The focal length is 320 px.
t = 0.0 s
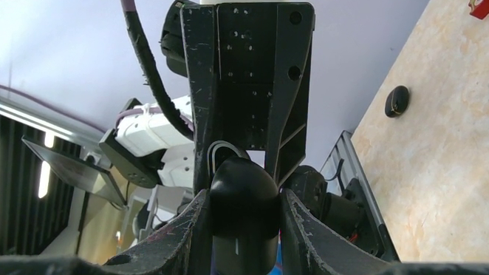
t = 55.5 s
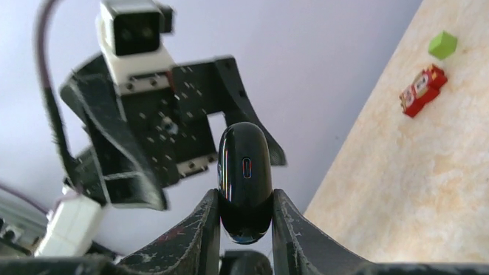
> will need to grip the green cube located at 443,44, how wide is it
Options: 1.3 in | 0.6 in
1.3 in
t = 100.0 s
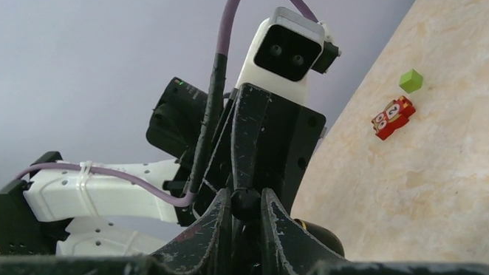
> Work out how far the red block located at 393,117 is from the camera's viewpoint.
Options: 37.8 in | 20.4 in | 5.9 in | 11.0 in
20.4 in
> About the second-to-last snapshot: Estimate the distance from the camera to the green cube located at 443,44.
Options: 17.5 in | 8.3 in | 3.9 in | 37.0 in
17.5 in
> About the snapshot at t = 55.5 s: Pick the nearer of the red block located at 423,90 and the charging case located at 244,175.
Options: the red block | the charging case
the charging case
